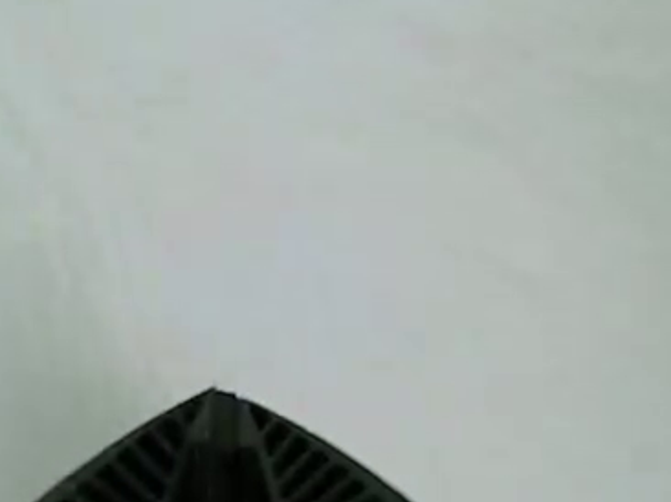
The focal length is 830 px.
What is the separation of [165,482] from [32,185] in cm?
17.6

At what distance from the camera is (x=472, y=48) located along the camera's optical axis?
0.224 meters

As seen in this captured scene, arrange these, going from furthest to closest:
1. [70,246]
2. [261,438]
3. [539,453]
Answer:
[70,246] → [539,453] → [261,438]

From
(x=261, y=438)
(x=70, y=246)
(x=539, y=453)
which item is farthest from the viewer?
(x=70, y=246)

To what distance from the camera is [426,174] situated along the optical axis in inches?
8.63

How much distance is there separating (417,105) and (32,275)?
0.125m

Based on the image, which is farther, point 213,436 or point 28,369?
point 28,369

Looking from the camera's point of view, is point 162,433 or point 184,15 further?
point 184,15

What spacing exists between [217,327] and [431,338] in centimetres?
5.9

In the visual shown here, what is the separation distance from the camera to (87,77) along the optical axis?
0.259m

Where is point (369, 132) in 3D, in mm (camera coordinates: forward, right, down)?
(226, 9, -32)

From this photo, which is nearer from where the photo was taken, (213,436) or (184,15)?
(213,436)

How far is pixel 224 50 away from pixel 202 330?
0.083 metres

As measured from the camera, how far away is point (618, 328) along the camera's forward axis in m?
0.196

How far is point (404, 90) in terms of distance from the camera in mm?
227

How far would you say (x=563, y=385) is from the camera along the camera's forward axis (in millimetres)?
197

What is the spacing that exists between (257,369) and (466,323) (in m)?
0.056

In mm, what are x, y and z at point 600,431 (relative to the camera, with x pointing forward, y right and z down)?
(192, 60, 41)

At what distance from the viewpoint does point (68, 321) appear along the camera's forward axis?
0.788 feet

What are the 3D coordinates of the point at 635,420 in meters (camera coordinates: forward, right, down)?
(0.191, 0.067, 0.038)

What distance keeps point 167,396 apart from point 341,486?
13.1 cm

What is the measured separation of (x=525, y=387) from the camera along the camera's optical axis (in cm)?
19.9

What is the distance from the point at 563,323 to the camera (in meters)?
0.200
